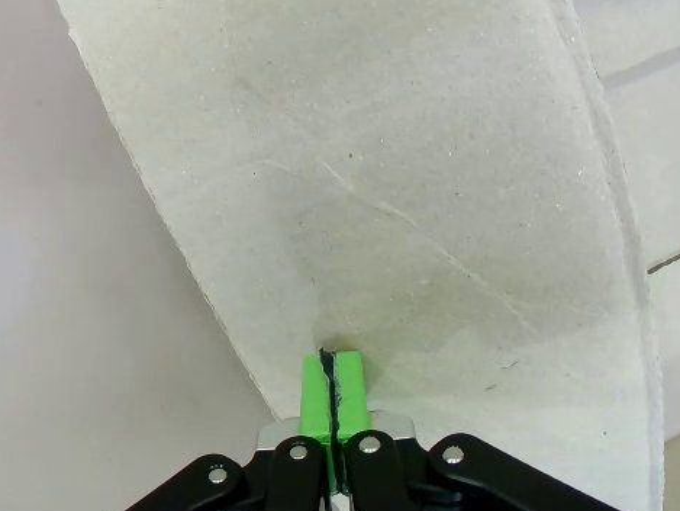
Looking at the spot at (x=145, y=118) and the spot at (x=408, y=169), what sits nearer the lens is the spot at (x=408, y=169).
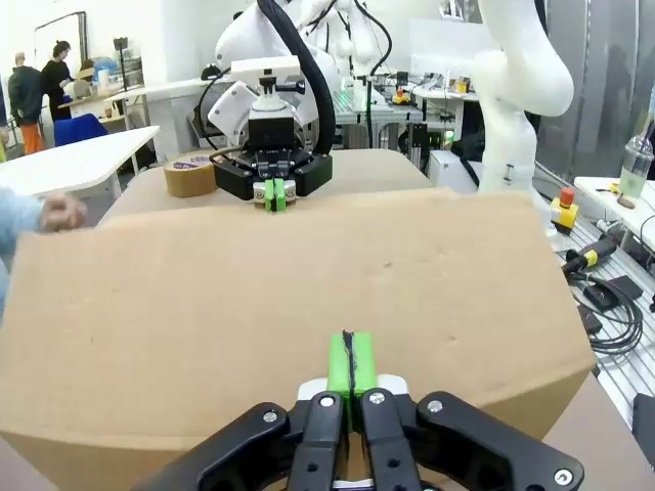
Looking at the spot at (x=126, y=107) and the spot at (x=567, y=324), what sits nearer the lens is the spot at (x=567, y=324).
